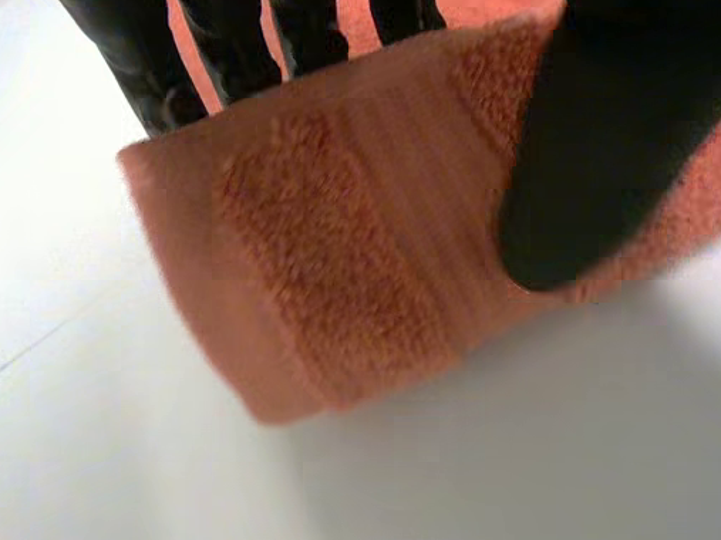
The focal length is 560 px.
Estimate how far from the lens the spot at pixel [7, 184] is. I need it in millimetres. A rough figure will do. Don't use digits. three hundred twenty-five millimetres
How far back from the lens is the spot at pixel [53, 71] in millimetres? A rough figure will do. Don't use digits. three hundred seventy-four millimetres
How much distance separates the camera from the spot at pixel [2, 111] in millimetres? A rough figure will do. Don't use digits. three hundred seventy-seven millimetres
Distance from camera to the spot at pixel [56, 118]: does it exceed 500 millimetres? (Y/N) N
